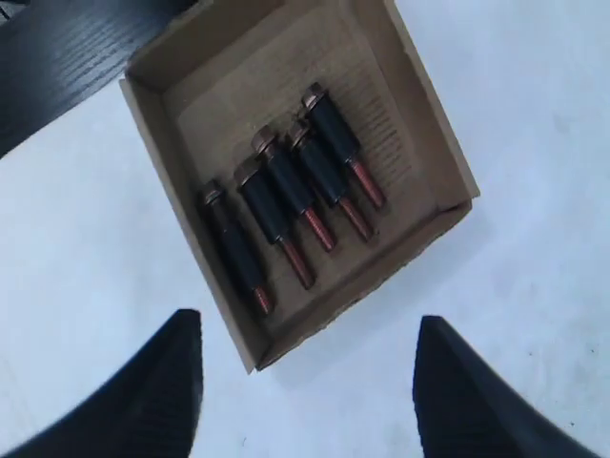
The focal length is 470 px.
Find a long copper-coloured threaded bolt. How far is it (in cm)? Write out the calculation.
Location: (353, 212)
Edge pixels: (342, 197), (370, 238)
Apparent size = sqrt((370 - 342)^2 + (238 - 197)^2) = 50 px
Actual size: about 3.0 cm
Distance = focal length * actual size / apparent size = 470 * 3.0 / 50 = 28.2 cm
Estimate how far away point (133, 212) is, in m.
0.29
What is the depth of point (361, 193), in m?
0.29
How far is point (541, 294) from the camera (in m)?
0.28
